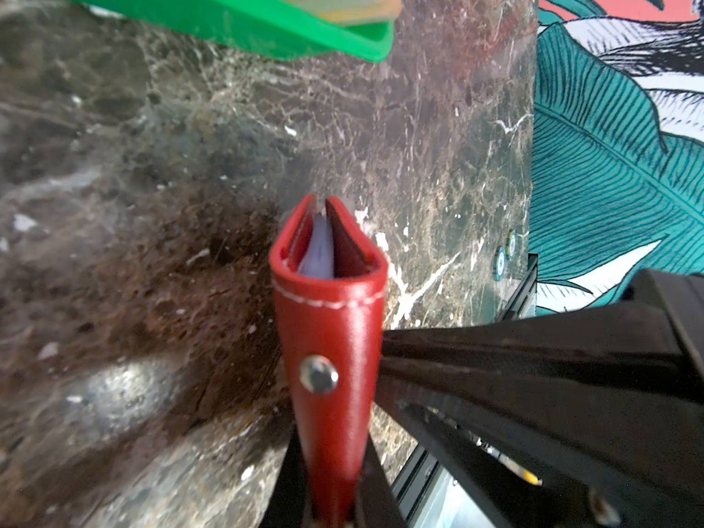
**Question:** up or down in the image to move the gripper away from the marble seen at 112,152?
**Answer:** down

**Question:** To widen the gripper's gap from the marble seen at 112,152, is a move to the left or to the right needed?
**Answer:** right

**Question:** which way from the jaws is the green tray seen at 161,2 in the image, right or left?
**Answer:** left

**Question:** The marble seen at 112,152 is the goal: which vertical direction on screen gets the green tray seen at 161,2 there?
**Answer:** down

